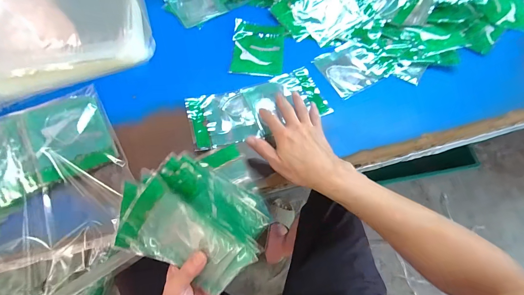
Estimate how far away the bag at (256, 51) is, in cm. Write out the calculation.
Edge pixels: (256, 24), (256, 75)
Real span ~ 10.4 cm
Span in the image = 75 - 24 = 51 px
Focal length ~ 260 px
Distance from the camera = focal length * real span / span in the image = 260 * 10.4 / 51 = 53.0 cm
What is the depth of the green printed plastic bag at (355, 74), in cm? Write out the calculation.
Edge pixels: (328, 81), (377, 53)
Real span ~ 11.2 cm
Span in the image = sqrt((377 - 328)**2 + (81 - 53)**2) = 56 px
Distance from the camera = focal length * real span / span in the image = 260 * 11.2 / 56 = 52.0 cm
